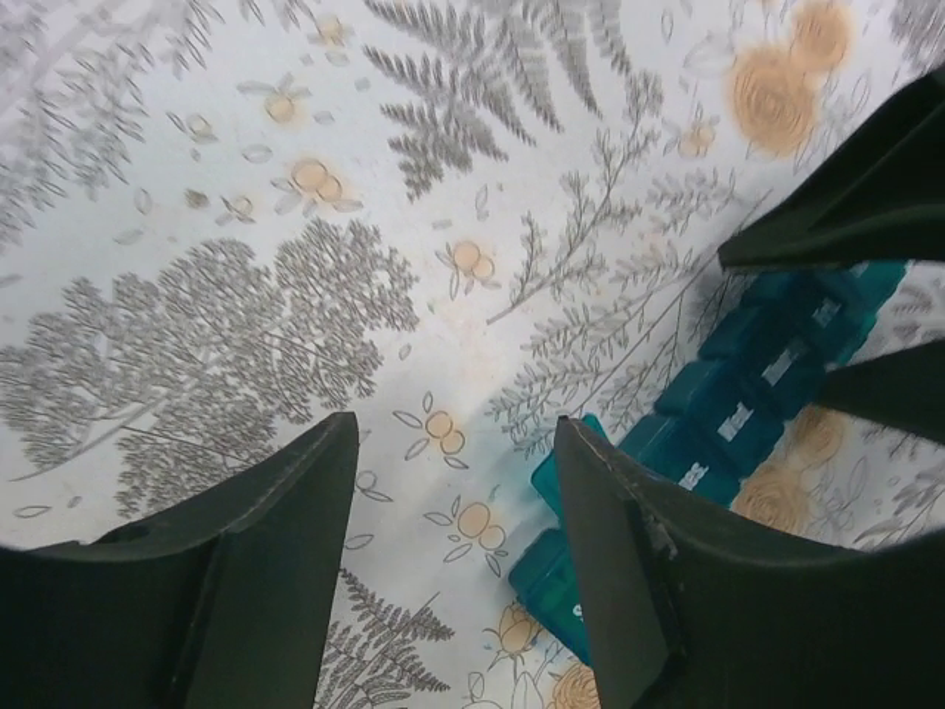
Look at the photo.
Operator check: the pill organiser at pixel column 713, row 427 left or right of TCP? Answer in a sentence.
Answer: With the gripper as reference, the pill organiser at pixel column 713, row 427 sits to the right.
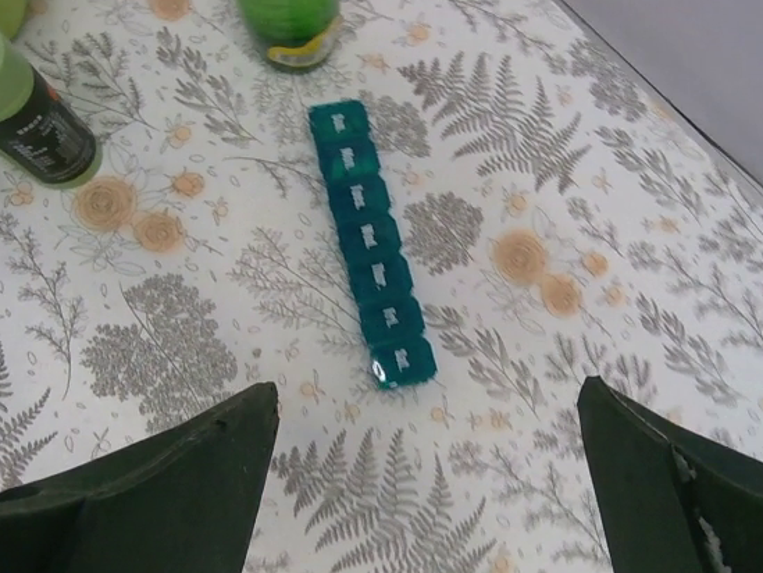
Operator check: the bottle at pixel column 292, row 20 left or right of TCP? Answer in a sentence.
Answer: With the gripper as reference, the bottle at pixel column 292, row 20 sits to the left.
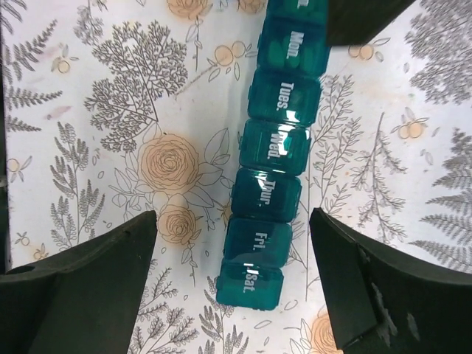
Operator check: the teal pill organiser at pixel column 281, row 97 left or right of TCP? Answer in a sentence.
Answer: With the gripper as reference, the teal pill organiser at pixel column 281, row 97 sits to the right.
